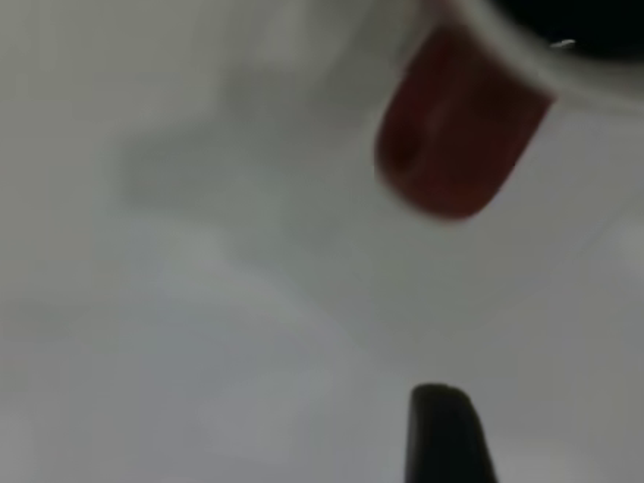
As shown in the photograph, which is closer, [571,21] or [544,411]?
[571,21]

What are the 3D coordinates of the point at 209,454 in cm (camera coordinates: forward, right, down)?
(30.0, -3.8, 7.1)

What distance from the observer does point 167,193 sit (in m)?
0.26

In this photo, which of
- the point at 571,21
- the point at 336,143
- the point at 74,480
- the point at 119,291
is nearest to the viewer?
the point at 571,21

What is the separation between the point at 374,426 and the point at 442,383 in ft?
0.09

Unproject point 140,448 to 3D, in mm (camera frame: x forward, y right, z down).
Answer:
(301, -61, 70)

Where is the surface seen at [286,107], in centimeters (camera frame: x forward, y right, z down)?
(25.1, -1.0, -3.7)

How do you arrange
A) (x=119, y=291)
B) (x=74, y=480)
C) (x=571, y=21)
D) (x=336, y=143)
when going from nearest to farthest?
1. (x=571, y=21)
2. (x=336, y=143)
3. (x=119, y=291)
4. (x=74, y=480)

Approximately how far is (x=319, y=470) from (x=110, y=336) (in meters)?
0.08

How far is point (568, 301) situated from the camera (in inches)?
10.57

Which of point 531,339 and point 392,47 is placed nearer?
point 392,47

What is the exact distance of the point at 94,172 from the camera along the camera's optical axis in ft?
0.86

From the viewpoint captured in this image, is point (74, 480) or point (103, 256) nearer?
point (103, 256)

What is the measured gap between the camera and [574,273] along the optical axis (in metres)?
0.27

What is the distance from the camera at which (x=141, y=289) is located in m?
0.28

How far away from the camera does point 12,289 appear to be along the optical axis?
280 millimetres

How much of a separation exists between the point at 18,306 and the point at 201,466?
81 mm

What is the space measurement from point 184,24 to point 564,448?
175 millimetres

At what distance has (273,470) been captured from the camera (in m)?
0.30

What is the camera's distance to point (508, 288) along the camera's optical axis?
26.8 cm

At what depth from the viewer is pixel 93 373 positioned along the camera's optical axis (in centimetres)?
29.0

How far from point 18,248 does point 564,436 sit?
180 millimetres

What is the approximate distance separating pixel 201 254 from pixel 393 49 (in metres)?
0.08
